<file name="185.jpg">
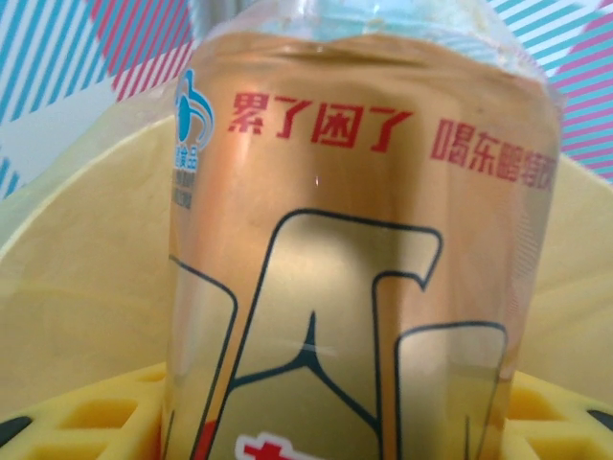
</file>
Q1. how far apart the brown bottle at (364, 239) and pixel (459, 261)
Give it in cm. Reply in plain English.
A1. Straight line: 1.4 cm.

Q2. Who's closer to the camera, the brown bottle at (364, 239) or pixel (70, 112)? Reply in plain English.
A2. Pretty sure it's the brown bottle at (364, 239).

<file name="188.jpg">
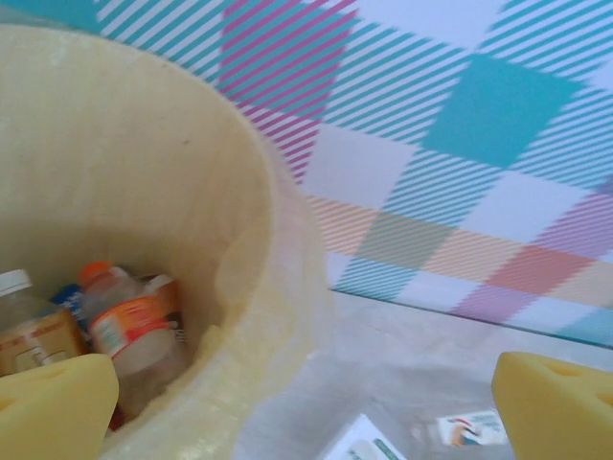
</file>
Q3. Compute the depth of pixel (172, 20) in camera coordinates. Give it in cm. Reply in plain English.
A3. 26.2 cm.

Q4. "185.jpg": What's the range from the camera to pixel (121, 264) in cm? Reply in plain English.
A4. 17.4 cm.

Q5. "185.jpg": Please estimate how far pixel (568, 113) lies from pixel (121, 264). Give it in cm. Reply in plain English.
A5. Around 27.9 cm, point to point.

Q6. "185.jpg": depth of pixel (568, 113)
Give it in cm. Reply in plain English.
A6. Around 23.9 cm.

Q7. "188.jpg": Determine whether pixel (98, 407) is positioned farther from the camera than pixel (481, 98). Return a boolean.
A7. False

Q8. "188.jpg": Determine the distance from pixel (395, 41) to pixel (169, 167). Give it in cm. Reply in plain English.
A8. About 18.1 cm apart.

